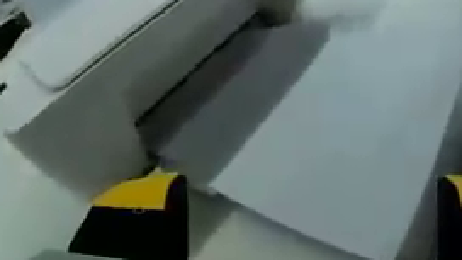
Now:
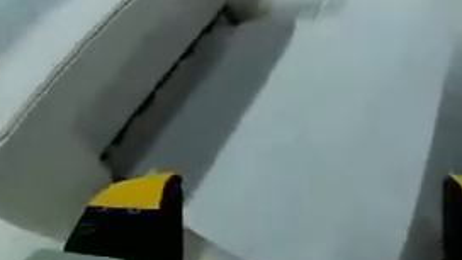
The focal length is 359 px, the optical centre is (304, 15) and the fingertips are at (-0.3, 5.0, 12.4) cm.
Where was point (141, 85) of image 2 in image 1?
[177, 71]
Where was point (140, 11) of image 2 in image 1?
[189, 8]
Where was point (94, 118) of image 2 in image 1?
[130, 96]
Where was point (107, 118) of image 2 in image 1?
[142, 97]
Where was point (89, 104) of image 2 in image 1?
[126, 87]
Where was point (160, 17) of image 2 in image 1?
[205, 16]
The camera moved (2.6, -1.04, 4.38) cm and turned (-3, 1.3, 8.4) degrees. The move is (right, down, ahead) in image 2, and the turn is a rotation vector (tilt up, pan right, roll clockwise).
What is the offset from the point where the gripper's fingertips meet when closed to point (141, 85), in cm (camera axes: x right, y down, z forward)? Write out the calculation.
In image 1: (177, 71)
Lens distortion: too large to triangulate
Estimated depth: about 33.4 cm
Right of the camera: about -16.6 cm
Down from the camera: about 7.1 cm
From the fingertips = (right, down, depth) - fingertips = (-16.6, 7.1, 33.4) - (-0.3, 5.0, 12.4) = (-16.3, 2.1, 21.0) cm
Would closing now pinch that exact spot? no
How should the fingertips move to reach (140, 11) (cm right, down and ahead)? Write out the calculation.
In image 1: (189, 8)
Lens distortion: too large to triangulate
Estimated depth: about 25.1 cm
Right of the camera: about -12.4 cm
Down from the camera: about -0.4 cm
From the fingertips = (right, down, depth) - fingertips = (-12.4, -0.4, 25.1) - (-0.3, 5.0, 12.4) = (-12.1, -5.4, 12.7) cm
Would closing now pinch that exact spot? no
